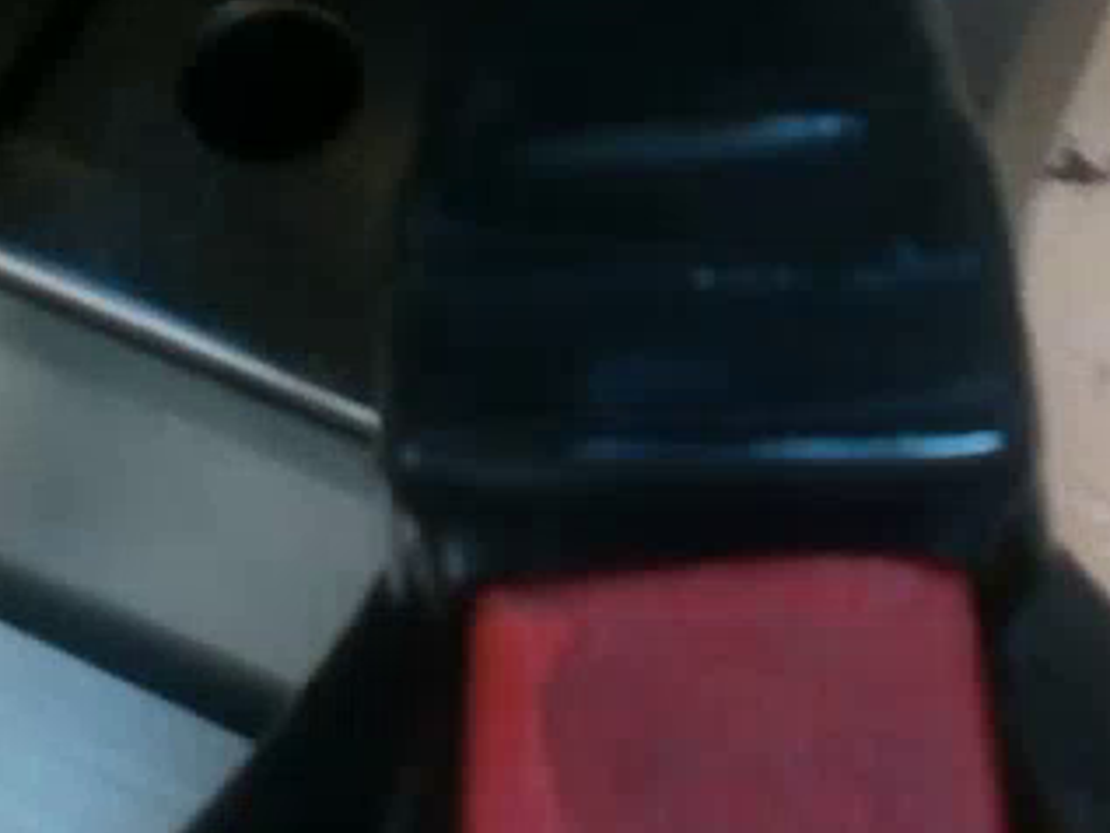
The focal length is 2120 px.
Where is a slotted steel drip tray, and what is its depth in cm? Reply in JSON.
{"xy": [71, 19], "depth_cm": 21.9}
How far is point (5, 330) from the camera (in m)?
0.20
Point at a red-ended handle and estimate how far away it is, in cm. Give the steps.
Location: (723, 761)
Edges: (467, 759), (996, 759)
Span in the image = 996 − 467 = 529 px
True span ≈ 2.0 cm
Depth = focal length × true span ÷ span in the image = 2120 × 2.0 ÷ 529 = 8.0 cm
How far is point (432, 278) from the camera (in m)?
0.09
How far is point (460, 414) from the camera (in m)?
0.08
